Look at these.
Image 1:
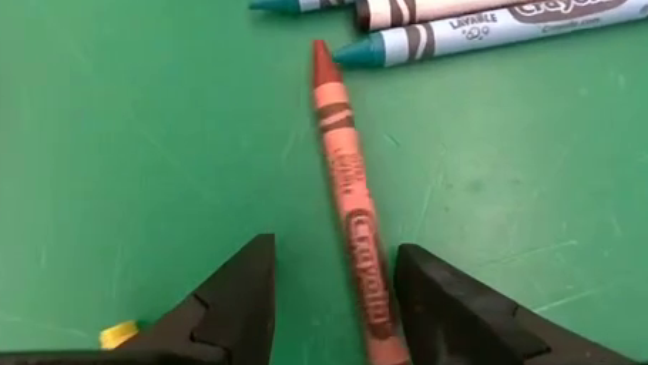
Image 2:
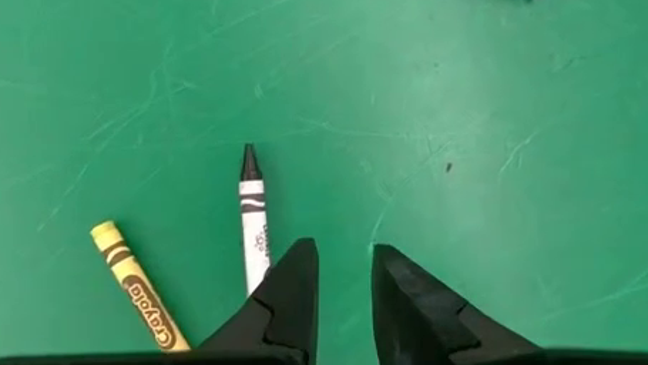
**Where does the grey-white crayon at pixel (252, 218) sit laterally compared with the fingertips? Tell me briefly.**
Probably 2.8 centimetres to the left.

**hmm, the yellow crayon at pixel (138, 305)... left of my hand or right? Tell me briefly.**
Left, no doubt.

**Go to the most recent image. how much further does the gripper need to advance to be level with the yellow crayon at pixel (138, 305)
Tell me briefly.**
4.0 centimetres.

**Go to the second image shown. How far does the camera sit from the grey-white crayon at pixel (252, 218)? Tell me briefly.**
Somewhere near 16.1 centimetres.

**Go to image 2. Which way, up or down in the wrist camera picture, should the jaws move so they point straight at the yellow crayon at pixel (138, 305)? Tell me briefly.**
Down, in its own frame.

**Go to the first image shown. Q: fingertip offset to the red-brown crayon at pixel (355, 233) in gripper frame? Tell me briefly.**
You'd move 0.2 centimetres to the right, 0.8 centimetres up and 0.1 centimetres back.

